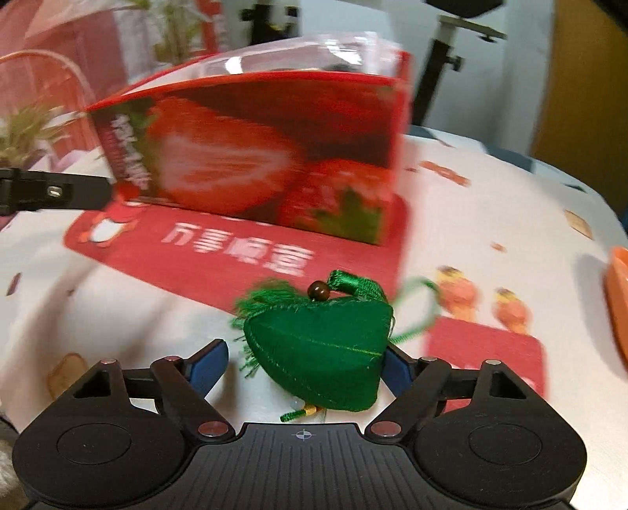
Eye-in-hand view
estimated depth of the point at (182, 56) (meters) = 0.596
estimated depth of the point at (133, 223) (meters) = 0.280
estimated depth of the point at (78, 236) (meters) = 0.279
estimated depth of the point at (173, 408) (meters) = 0.063
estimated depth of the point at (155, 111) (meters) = 0.198
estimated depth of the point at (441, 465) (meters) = 0.043
